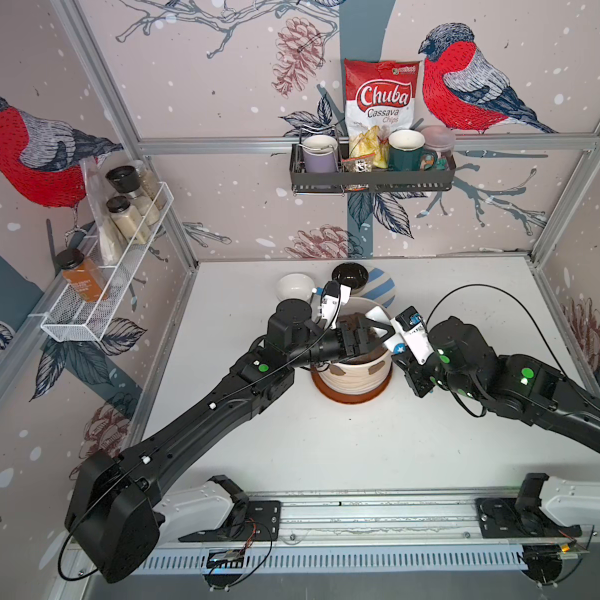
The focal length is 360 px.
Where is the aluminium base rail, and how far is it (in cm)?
(373, 517), 76.0 cm
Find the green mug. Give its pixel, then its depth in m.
(405, 153), 0.833 m
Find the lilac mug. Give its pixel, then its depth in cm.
(320, 152), 81.7 cm
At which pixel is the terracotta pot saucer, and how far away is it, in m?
(335, 396), 0.901 m
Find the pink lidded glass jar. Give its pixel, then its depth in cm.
(444, 146), 85.1 cm
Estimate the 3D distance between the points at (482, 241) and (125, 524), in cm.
119.6
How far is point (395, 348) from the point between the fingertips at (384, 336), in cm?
3.1
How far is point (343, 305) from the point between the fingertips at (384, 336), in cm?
9.8
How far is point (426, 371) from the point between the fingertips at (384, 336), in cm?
11.9
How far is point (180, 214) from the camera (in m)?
1.132
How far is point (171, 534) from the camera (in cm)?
51.7
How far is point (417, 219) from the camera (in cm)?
120.2
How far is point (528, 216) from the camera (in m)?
1.196
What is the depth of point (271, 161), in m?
1.028
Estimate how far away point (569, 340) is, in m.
1.084
